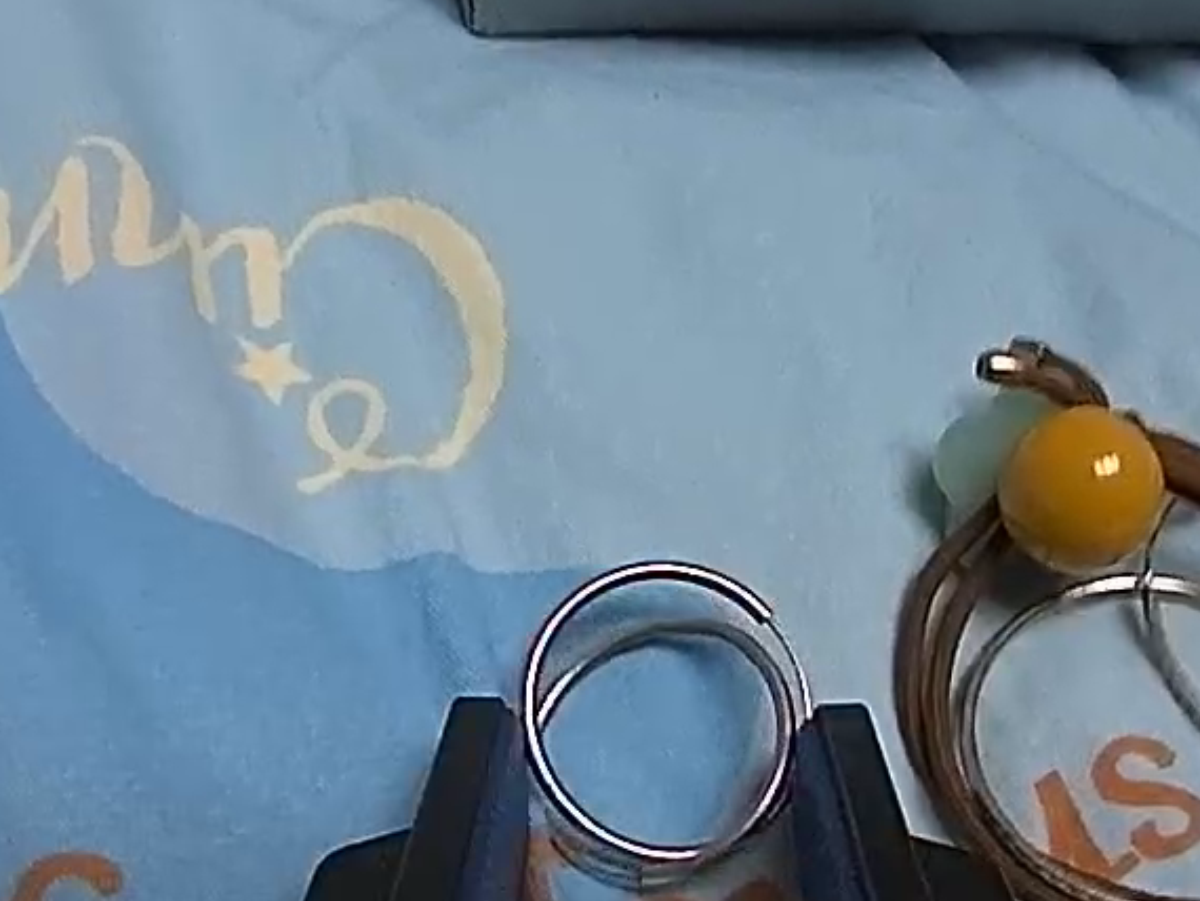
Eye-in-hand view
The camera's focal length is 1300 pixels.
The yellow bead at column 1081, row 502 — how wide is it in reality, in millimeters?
Roughly 18 mm
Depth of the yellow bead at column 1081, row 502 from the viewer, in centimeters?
Roughly 12.9 cm
